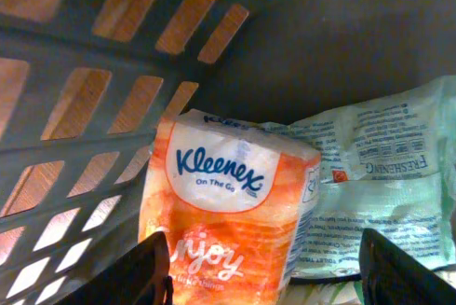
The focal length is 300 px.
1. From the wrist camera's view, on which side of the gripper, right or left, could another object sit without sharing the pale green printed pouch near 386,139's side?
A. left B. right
A
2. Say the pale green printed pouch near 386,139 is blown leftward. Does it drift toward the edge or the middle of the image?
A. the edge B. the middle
B
